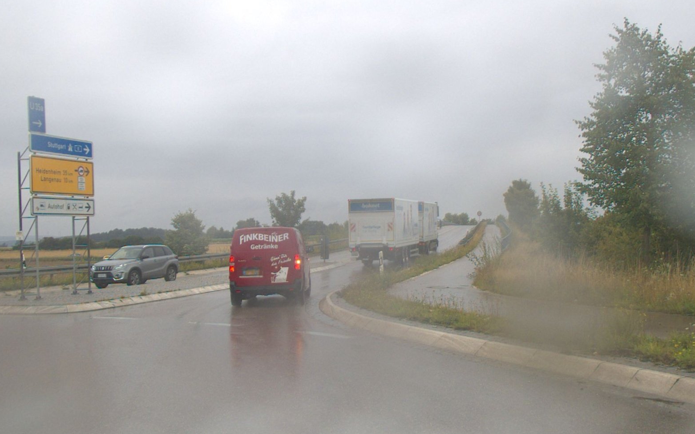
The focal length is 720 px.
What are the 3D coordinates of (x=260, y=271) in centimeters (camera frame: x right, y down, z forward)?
(-212, 126, 1747)

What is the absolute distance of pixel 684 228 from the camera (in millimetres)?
16973

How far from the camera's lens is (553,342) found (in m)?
8.89

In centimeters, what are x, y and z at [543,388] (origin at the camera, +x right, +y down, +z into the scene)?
(250, 209, 911)

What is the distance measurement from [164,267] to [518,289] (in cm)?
1833

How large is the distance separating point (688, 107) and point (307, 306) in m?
10.4

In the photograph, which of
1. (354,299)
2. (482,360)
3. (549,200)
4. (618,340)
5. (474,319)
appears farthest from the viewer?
(549,200)

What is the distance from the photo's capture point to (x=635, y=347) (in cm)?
813

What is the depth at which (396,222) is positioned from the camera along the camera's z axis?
37.9 meters

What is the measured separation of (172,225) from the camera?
49.7 meters

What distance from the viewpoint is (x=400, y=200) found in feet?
129

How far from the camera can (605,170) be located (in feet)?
64.7

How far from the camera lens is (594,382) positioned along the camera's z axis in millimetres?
7515

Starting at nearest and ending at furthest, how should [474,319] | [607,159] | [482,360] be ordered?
[482,360] < [474,319] < [607,159]

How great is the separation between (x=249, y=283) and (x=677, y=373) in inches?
466

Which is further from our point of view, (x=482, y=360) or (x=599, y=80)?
(x=599, y=80)

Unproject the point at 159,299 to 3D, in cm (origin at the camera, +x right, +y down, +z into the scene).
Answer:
(-549, 231, 2113)

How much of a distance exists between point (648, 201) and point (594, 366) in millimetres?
9686

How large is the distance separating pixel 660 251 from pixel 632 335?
1293 cm

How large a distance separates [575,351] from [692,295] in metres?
4.94

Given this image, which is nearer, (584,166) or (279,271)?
(279,271)

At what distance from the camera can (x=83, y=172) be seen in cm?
2112

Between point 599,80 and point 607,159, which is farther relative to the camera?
point 607,159
